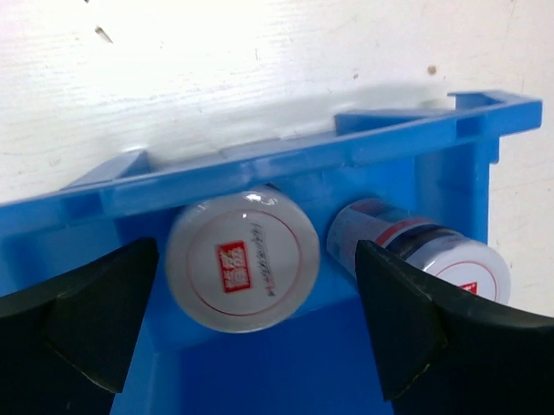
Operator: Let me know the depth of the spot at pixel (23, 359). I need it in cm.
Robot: 6.9 cm
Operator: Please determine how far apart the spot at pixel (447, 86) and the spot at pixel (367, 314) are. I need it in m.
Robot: 0.188 m
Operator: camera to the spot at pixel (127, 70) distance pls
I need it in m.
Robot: 0.199 m
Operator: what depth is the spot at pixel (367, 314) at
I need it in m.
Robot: 0.133 m
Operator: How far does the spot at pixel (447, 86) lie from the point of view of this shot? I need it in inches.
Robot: 9.7 in
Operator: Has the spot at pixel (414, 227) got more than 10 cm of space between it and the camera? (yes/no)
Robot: yes
